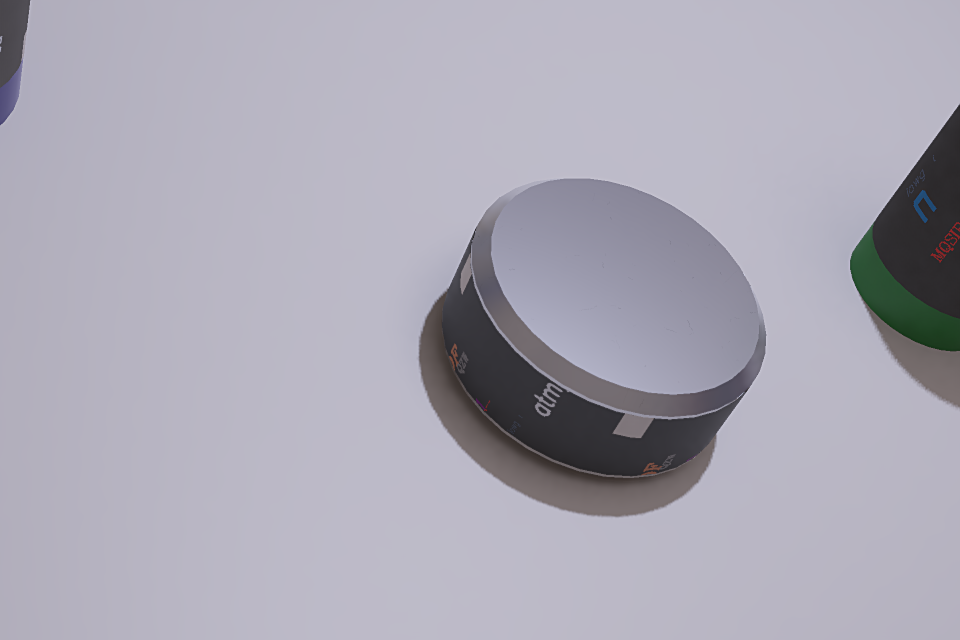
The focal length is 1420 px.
1. What distance separates the spot at pixel (506, 386) from the can at pixel (601, 327), in millimeters?
29
2. What distance separates the spot at pixel (932, 453) from the spot at pixel (641, 259), in millimeters?
114
3. What distance separates the spot at pixel (457, 229) from the spot at pixel (724, 343), in millimeters?
93
4. What distance separates the spot at pixel (639, 426) from the spot at pixel (498, 406), in millimeters?
37
5. What's the depth to the spot at pixel (641, 259), in millimeters?
386
6. I want the one farther from the camera, the spot at pixel (932, 453) or the can at pixel (601, 327).
spot at pixel (932, 453)
7. From the camera's point of view, which is nearer: the spot at pixel (457, 229) or the spot at pixel (639, 426)?
spot at pixel (639, 426)
8. What's the range from the camera to the spot at pixel (506, 386), in millimeters?
363
